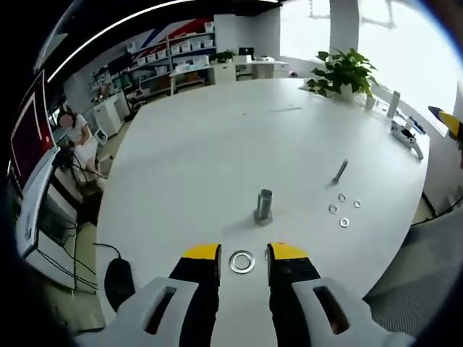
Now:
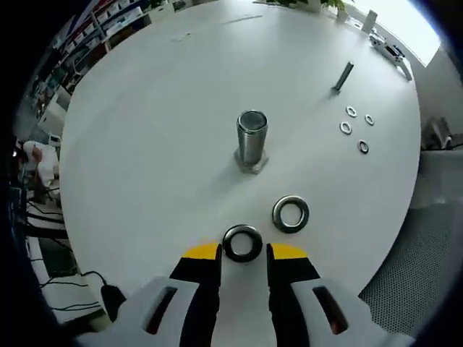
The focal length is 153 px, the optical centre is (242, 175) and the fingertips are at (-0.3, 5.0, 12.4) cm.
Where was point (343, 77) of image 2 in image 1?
[340, 172]
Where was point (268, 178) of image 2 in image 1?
[269, 230]
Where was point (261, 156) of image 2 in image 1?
[268, 215]
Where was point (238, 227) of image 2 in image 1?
[241, 252]
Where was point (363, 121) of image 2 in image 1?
[351, 205]
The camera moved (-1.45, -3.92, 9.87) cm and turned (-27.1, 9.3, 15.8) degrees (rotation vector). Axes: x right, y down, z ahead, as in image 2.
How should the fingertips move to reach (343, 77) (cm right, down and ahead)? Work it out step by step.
Same point in image 1: (340, 172)
Lens distortion: too large to triangulate
Depth by eye ≈ 15.0 cm
Right of the camera ≈ 14.7 cm
Down from the camera ≈ -14.2 cm
From the fingertips = (right, down, depth) − fingertips = (14.7, -14.2, 15.0) − (-0.3, 5.0, 12.4) = (15.0, -19.2, 2.6) cm
If I closed now, would that point be between the fingertips? no
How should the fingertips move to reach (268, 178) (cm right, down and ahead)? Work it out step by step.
Same point in image 1: (269, 230)
Lens distortion: too large to triangulate
Depth by eye ≈ 14.8 cm
Right of the camera = (x − centre x) × depth ÷ focal length = (268 − 242) × 14.8 ÷ 153 = 2.5 cm
Down from the camera = (y − centre y) × depth ÷ focal length = (178 − 175) × 14.8 ÷ 153 = 0.3 cm
From the fingertips = (right, down, depth) − fingertips = (2.5, 0.3, 14.8) − (-0.3, 5.0, 12.4) = (2.8, -4.7, 2.4) cm
If I closed now, would that point be between the fingertips? no
